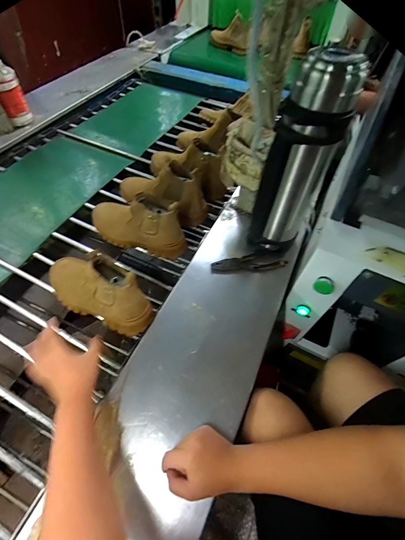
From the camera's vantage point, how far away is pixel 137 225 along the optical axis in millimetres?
670

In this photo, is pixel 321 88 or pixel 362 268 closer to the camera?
pixel 321 88

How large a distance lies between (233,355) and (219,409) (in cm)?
10.0

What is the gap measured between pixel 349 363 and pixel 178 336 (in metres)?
0.37

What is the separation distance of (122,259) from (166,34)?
2.23 m

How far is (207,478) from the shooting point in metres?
0.38

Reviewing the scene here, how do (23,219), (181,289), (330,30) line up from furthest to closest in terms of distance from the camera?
(330,30) → (23,219) → (181,289)

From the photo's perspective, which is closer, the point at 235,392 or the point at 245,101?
the point at 235,392

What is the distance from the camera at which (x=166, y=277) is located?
112.0 centimetres

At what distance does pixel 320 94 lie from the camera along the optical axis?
0.40 metres

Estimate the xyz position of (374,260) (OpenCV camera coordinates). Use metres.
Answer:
(0.332, -0.019, 0.503)

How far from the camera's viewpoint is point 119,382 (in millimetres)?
500

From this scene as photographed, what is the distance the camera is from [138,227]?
2.190ft

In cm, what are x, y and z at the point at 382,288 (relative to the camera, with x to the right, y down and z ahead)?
(34.7, 3.5, 50.4)

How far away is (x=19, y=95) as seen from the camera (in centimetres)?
99.6

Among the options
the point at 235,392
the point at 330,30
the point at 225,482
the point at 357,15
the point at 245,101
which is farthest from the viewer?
the point at 330,30

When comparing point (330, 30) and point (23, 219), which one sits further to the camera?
point (330, 30)

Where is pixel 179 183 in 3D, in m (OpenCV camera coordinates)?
(-0.060, -0.231, 0.695)

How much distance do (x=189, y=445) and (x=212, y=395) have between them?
10.9 cm

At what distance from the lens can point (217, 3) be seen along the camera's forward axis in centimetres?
164.3

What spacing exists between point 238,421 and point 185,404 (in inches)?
3.93

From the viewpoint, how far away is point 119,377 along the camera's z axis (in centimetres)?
50.6

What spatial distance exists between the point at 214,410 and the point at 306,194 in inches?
18.88
